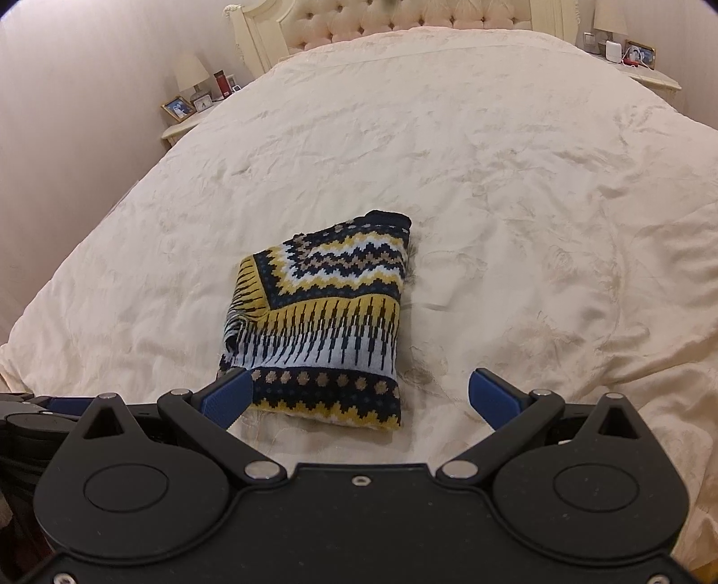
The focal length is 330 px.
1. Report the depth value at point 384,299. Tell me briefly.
12.4 in or so.
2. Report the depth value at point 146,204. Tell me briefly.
26.3 in or so.
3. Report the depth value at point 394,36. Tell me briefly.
42.3 in or so.
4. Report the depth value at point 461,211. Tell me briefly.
16.9 in or so.
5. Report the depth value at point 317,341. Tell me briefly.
11.9 in or so.
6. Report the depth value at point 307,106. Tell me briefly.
32.4 in or so.
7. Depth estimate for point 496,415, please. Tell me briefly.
4.1 in or so.
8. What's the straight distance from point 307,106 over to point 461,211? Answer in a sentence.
The distance is about 25.1 in.
